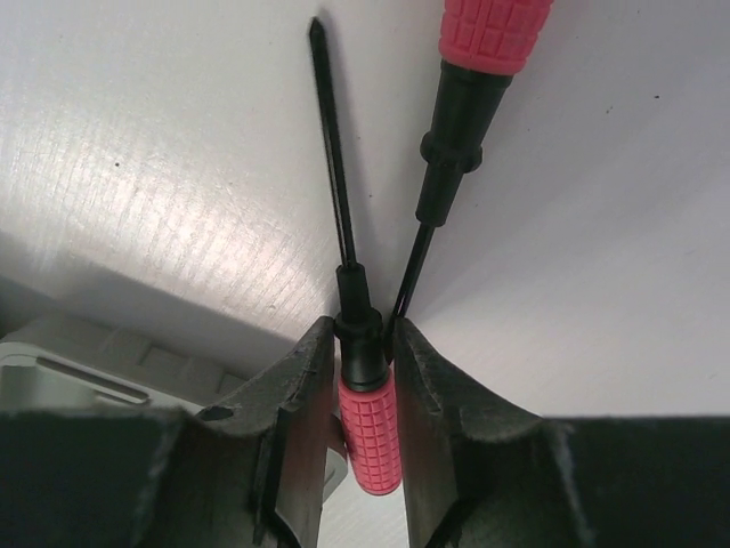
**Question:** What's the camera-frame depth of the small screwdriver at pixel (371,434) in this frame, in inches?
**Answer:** About 6.3 inches

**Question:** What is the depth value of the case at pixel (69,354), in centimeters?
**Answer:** About 13.6 centimeters

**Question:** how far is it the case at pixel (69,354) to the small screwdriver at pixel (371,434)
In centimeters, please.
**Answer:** About 10.1 centimeters

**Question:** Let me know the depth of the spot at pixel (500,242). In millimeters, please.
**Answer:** About 138 millimeters

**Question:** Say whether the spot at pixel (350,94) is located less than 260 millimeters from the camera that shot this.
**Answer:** Yes

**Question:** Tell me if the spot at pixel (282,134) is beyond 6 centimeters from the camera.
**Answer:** Yes

